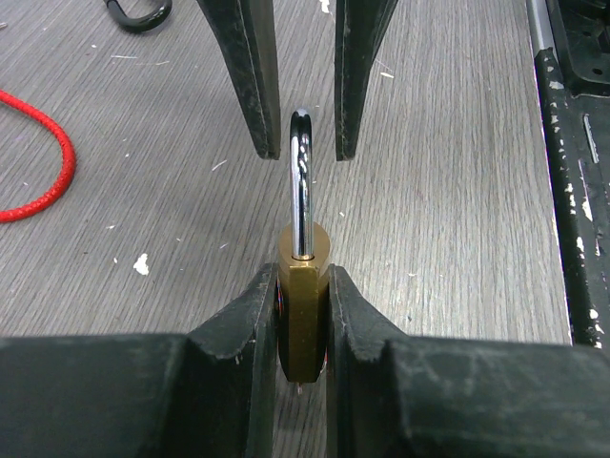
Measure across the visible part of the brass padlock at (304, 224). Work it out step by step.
Physical span: about 8.1 cm
Endpoints: (300, 382), (308, 116)
Span in pixels = sqrt((308 - 300)^2 + (382 - 116)^2) = 266 px
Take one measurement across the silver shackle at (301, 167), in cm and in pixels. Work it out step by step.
Physical span: about 4.5 cm
Endpoints: (300, 109), (303, 259)
Span in pixels = sqrt((303 - 300)^2 + (259 - 109)^2) = 150 px
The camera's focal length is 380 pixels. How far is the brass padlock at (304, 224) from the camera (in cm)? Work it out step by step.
Depth = focal length * physical span / span in pixels = 380 * 8.1 / 266 = 11.6 cm
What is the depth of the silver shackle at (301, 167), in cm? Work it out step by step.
Depth = focal length * physical span / span in pixels = 380 * 4.5 / 150 = 11.4 cm
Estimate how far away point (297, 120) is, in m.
0.11
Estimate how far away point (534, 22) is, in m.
0.27
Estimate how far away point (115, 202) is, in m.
0.18
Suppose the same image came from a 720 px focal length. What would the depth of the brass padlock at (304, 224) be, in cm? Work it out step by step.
Depth = focal length * physical span / span in pixels = 720 * 8.1 / 266 = 21.9 cm
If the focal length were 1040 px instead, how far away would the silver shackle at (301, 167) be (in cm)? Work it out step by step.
Depth = focal length * physical span / span in pixels = 1040 * 4.5 / 150 = 31.2 cm
